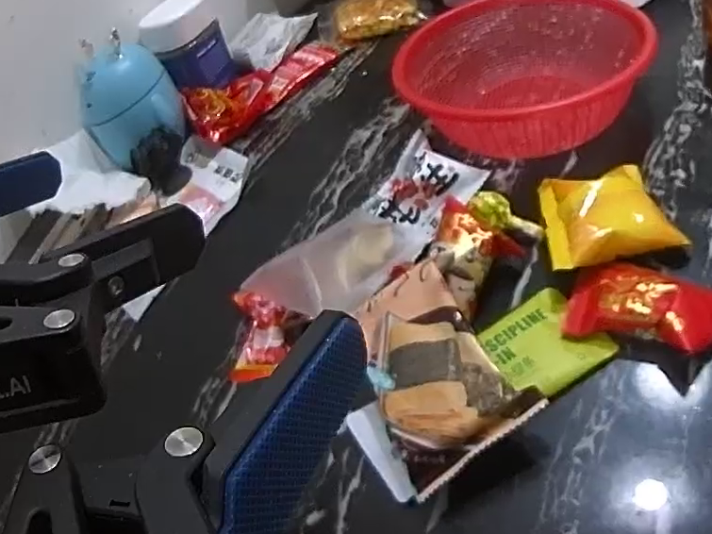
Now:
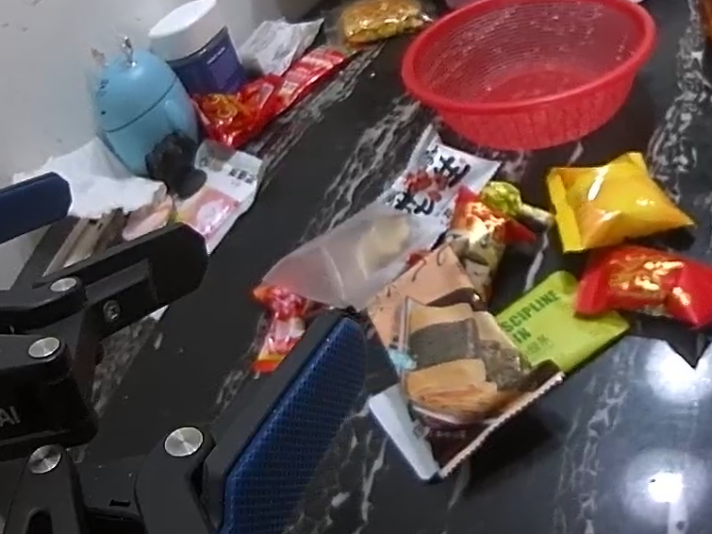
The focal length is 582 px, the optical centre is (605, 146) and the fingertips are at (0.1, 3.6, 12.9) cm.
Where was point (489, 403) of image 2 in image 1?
[470, 428]
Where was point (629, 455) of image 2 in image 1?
[614, 484]
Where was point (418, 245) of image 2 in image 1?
[401, 257]
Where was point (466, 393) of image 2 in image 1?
[446, 418]
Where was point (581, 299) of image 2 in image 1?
[569, 320]
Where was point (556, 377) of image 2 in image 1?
[540, 404]
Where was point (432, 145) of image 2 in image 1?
[420, 151]
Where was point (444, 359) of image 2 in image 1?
[425, 381]
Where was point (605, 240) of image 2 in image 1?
[597, 258]
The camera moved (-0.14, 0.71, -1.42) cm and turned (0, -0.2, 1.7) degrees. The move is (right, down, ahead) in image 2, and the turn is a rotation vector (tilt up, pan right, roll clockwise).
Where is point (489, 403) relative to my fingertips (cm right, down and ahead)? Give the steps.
Same point in image 1: (470, 428)
Lens distortion: too large to triangulate
Estimated depth: about 22.1 cm
Right of the camera: about -4.8 cm
Down from the camera: about 10.6 cm
Offset = (right, down, depth) - fingertips = (-4.8, 10.6, 22.1) - (0.1, 3.6, 12.9) = (-4.9, 7.0, 9.2) cm
Is that point where the fingertips would close? no
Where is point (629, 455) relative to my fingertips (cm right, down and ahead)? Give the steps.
Same point in image 1: (614, 484)
Lens distortion: too large to triangulate
Estimated depth: about 23.1 cm
Right of the camera: about 1.0 cm
Down from the camera: about 13.6 cm
Offset = (right, down, depth) - fingertips = (1.0, 13.6, 23.1) - (0.1, 3.6, 12.9) = (0.9, 10.0, 10.2) cm
Is that point where the fingertips would close? no
